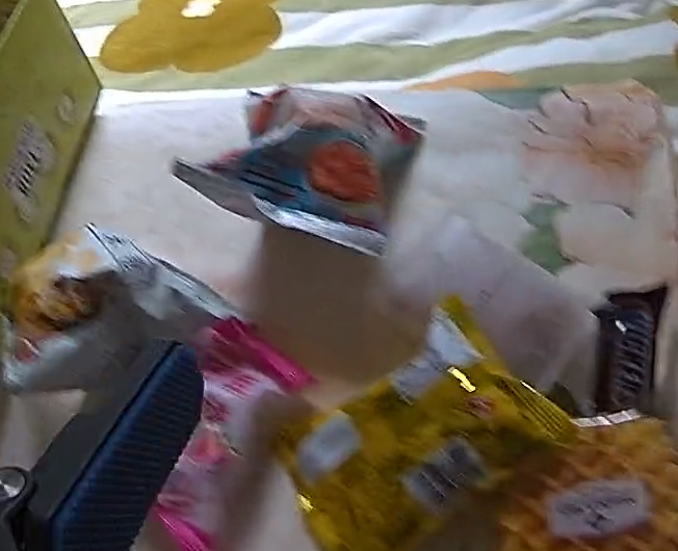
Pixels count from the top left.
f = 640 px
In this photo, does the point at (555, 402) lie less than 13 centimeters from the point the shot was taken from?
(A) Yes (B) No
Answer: (B)
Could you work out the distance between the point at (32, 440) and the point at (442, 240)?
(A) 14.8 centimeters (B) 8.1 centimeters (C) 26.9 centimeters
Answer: (C)
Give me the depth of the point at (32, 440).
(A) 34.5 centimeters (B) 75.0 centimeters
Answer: (A)
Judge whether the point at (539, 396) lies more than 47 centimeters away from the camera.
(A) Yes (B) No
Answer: (B)
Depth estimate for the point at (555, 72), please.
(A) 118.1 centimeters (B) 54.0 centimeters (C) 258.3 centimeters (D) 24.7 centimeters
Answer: (B)
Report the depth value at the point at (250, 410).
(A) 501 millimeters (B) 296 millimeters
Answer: (B)
